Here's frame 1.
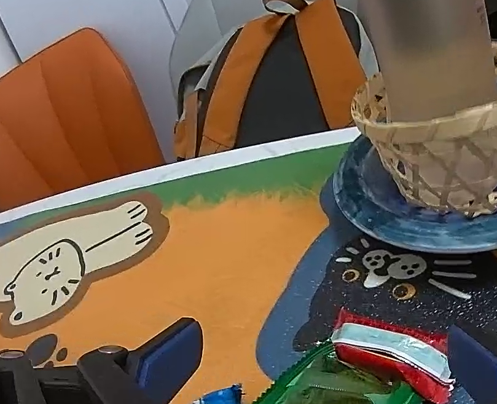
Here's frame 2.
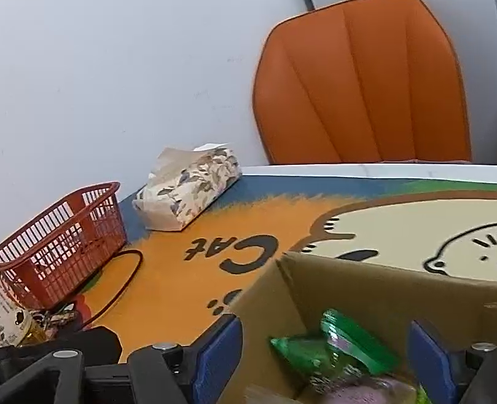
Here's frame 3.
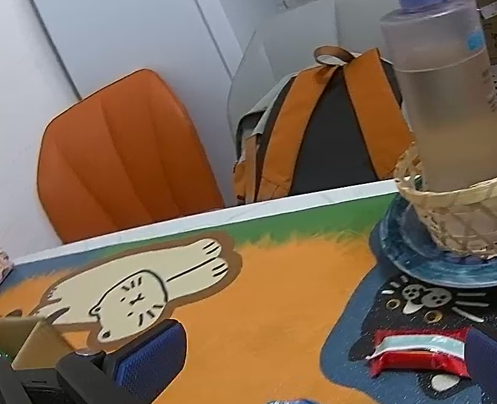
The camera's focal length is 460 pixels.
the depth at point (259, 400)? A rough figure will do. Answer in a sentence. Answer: The camera sees point (259, 400) at a depth of 0.30 metres.
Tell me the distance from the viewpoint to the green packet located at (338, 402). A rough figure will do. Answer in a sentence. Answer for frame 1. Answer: The green packet located at (338, 402) has a depth from the camera of 0.16 metres.
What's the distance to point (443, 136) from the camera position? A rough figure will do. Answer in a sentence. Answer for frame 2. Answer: The range from the camera to point (443, 136) is 0.93 metres.
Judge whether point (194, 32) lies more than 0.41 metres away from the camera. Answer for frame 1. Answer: yes
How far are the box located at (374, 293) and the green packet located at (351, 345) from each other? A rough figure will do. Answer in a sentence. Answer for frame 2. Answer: The box located at (374, 293) and the green packet located at (351, 345) are 0.03 metres apart.
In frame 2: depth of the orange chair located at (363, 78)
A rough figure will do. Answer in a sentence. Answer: Along the camera's viewing axis, the orange chair located at (363, 78) is 1.01 metres out.
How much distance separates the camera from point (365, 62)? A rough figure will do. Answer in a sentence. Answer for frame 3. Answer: Looking through the camera, point (365, 62) is about 0.70 metres away.
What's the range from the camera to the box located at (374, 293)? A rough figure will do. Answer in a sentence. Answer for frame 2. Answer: From where the picture was taken, the box located at (374, 293) is about 0.23 metres away.
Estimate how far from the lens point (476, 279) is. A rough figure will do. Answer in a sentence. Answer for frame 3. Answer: The camera is separated from point (476, 279) by 0.26 metres.
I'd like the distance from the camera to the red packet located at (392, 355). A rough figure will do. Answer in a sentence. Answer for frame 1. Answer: From the lens, the red packet located at (392, 355) is about 0.18 metres away.
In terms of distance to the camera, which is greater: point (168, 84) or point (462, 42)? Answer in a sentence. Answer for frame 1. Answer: As for point (168, 84) and point (462, 42), the farther away is point (168, 84).
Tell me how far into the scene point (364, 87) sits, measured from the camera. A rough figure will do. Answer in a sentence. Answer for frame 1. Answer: The depth at point (364, 87) is 0.27 metres.
